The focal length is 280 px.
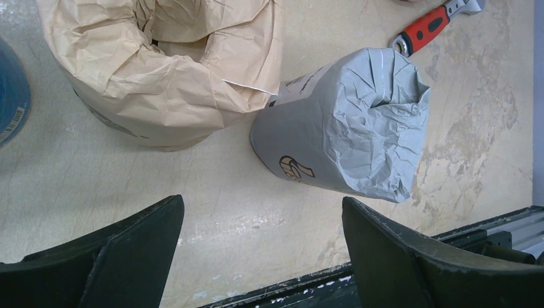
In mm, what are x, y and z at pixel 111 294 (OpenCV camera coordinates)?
(-48, 41, 81)

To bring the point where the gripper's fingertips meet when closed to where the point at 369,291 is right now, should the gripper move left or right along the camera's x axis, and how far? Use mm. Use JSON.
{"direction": "right", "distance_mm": 43}

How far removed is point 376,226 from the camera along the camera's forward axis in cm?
9.8

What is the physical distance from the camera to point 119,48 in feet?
0.363

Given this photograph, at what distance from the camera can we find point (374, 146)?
17.3 centimetres

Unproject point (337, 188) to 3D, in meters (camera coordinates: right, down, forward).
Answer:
(0.046, 0.025, 0.205)

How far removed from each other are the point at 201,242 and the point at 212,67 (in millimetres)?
174

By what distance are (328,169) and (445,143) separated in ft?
1.092

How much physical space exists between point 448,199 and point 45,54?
1.707 ft

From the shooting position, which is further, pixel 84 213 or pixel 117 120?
pixel 84 213

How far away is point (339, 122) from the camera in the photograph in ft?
0.559

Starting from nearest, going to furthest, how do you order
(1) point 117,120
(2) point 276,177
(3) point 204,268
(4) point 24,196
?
(1) point 117,120 → (4) point 24,196 → (3) point 204,268 → (2) point 276,177

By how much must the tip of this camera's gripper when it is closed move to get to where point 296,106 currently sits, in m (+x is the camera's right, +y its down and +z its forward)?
(0.023, -0.060, 0.056)

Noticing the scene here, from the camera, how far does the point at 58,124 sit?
19.8 centimetres

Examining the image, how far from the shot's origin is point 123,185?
0.219 meters

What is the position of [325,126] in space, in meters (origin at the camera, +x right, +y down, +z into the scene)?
(0.032, -0.018, 0.176)

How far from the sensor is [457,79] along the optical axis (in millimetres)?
441

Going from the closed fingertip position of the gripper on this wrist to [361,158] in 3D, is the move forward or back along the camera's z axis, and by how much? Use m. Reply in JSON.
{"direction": "forward", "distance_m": 0.029}

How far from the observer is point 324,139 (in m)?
0.179

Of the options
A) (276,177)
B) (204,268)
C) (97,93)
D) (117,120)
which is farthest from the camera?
(276,177)

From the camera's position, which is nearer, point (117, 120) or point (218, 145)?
point (117, 120)

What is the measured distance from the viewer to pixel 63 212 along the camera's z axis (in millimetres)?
201

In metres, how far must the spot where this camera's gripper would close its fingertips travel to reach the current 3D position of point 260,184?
0.130

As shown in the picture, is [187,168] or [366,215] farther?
[187,168]

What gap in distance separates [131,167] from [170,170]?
0.097ft

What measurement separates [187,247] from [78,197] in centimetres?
9.4

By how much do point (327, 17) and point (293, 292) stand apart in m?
0.309
